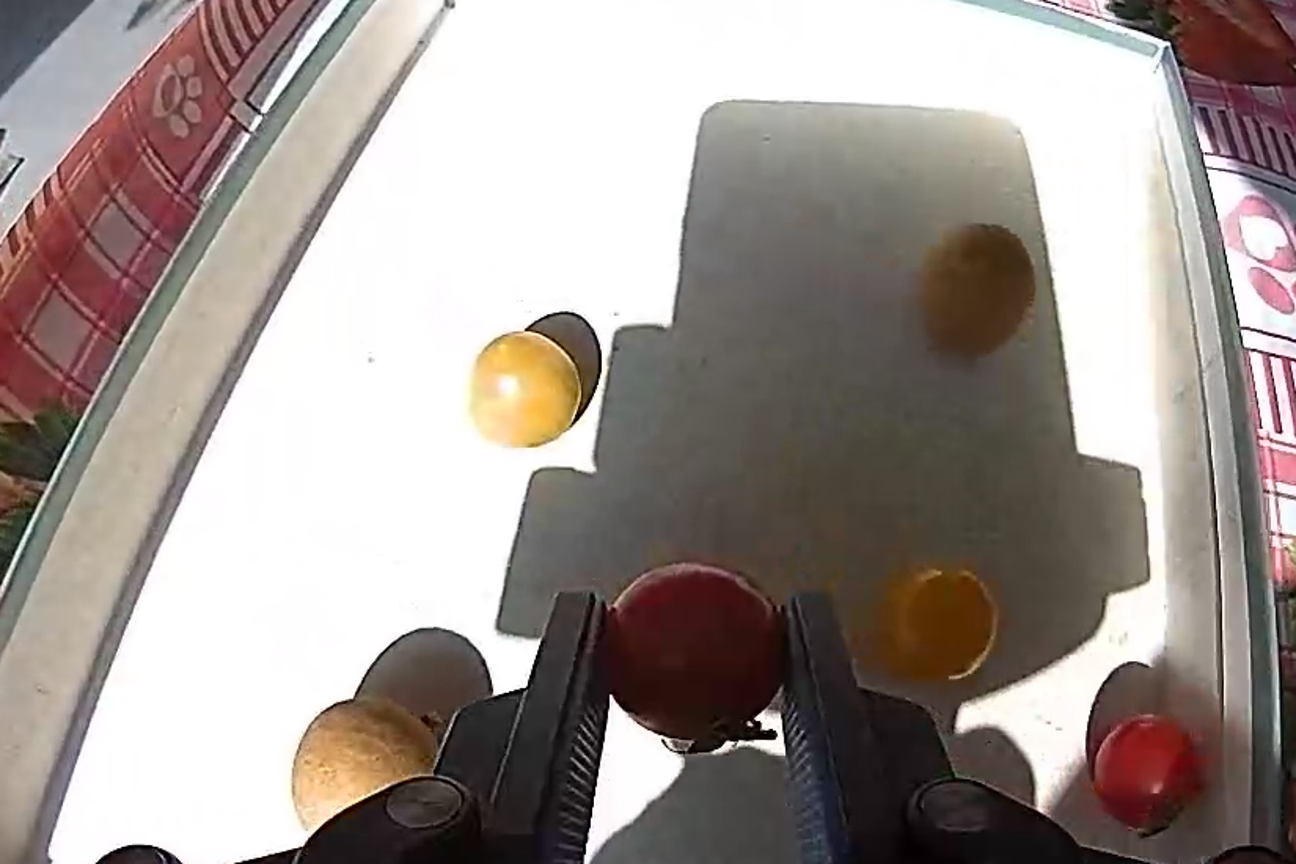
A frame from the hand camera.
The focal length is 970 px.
To get to the fruit located at (688,655), must the small red tomato located at (1152,776) move right or left in the picture?
Options: left | right
left

Is the fruit located at (688,655) narrow enough to be grasped by fingers that can open only to 54 millimetres?
Options: Yes | No
Yes

